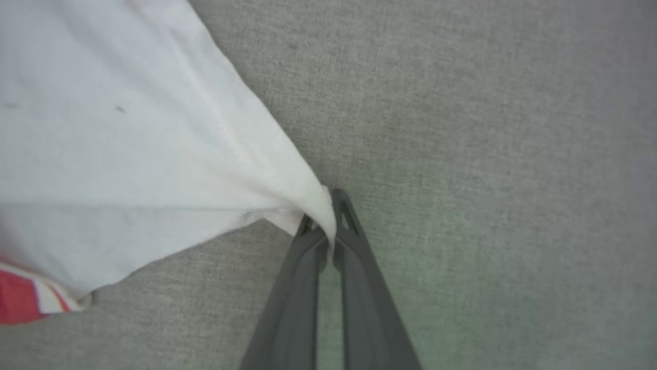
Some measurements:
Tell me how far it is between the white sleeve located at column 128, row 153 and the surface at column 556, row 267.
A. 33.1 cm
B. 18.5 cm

B.

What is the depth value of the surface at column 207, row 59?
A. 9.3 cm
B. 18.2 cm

A.

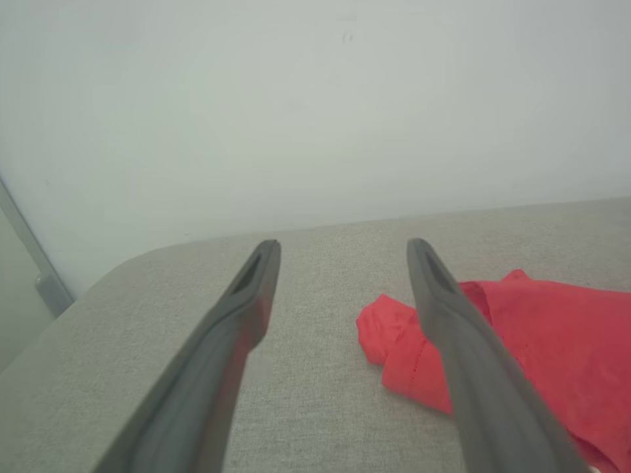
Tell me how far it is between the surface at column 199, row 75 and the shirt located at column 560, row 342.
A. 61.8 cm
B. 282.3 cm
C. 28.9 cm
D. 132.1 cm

A.

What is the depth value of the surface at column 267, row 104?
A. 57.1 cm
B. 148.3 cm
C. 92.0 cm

A.

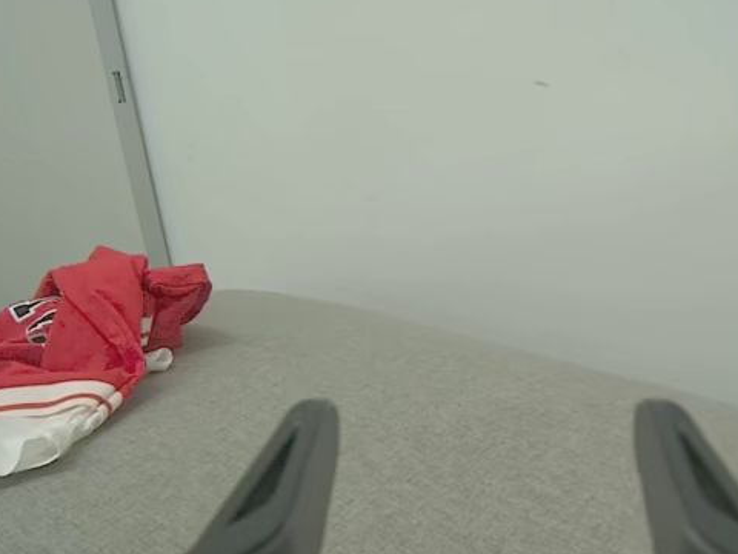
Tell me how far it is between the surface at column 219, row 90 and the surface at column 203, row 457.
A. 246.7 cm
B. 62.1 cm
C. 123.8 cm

B.

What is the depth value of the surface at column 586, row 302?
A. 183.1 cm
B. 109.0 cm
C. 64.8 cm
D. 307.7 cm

C.

